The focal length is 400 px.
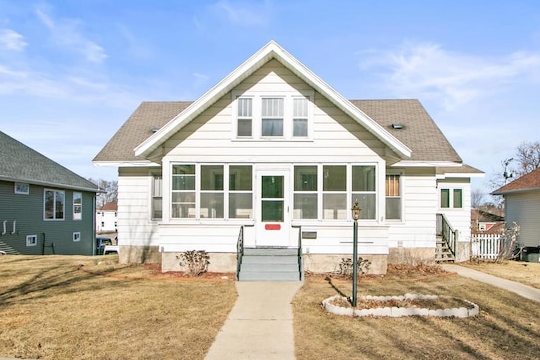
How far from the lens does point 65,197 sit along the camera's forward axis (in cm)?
2456

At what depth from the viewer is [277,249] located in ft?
37.9

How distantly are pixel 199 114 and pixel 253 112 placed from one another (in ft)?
5.25

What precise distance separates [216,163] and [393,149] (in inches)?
206

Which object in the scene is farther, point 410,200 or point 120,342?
point 410,200

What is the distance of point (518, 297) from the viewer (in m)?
8.68

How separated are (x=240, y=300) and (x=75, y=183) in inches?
781

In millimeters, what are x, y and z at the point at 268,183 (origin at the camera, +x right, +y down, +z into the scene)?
(-38, 103, 11911)

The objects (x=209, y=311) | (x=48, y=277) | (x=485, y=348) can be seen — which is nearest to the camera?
(x=485, y=348)

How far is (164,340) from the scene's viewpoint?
5.85 metres

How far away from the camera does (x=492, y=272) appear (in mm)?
12771

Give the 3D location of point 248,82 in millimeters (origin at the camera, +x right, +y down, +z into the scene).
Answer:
(-636, -2920, 11978)

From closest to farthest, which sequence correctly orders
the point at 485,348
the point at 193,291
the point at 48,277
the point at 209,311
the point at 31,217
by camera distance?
the point at 485,348, the point at 209,311, the point at 193,291, the point at 48,277, the point at 31,217

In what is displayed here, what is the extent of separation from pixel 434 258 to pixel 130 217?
10.7 metres

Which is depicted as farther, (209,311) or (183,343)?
(209,311)

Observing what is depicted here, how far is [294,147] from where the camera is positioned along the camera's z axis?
11.9 metres

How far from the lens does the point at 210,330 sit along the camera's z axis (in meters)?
6.36

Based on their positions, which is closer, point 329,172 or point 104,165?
point 329,172

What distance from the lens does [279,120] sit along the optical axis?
12.0 m

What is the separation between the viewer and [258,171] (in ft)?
39.0

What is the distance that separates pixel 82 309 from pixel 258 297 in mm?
3446

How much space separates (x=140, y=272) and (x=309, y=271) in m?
5.07

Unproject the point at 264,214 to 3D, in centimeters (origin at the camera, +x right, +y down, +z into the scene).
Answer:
(-16, 103, 1187)
